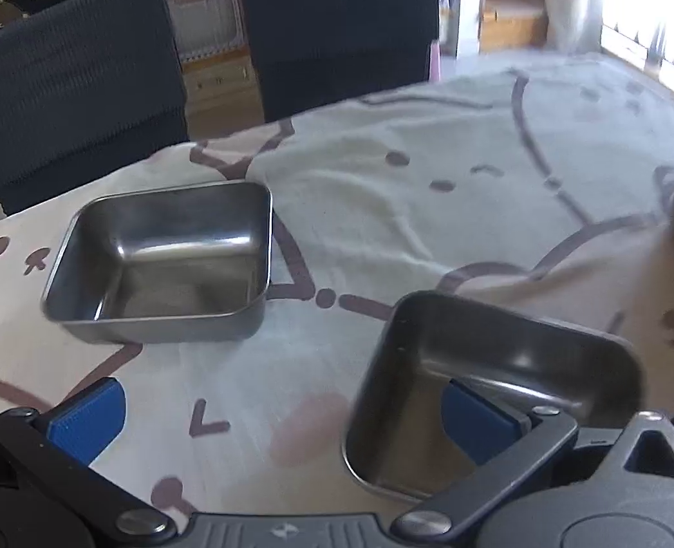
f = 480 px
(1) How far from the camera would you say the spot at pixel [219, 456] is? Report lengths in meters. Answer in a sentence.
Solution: Relative to the camera, the spot at pixel [219, 456] sits at a depth of 0.232 meters.
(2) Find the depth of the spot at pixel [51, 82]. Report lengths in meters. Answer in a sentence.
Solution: The distance from the camera to the spot at pixel [51, 82] is 0.607 meters.
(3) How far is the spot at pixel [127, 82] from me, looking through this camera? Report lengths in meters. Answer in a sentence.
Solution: Looking through the camera, the spot at pixel [127, 82] is about 0.685 meters away.
